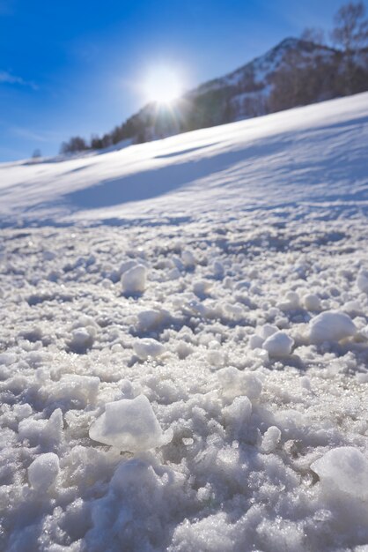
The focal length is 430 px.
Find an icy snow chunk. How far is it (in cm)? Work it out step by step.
Position in the image: (129, 426)
Edges: (92, 423), (171, 431)
Apparent span = √((171 - 92)² + (431 - 423)²) = 79 px
Actual span ≈ 6.5 cm
Distance from the camera = focal length × actual span / apparent span = 430 × 6.5 / 79 = 35.4 cm
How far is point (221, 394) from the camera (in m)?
0.44
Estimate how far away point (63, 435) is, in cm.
38.9
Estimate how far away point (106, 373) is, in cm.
48.9
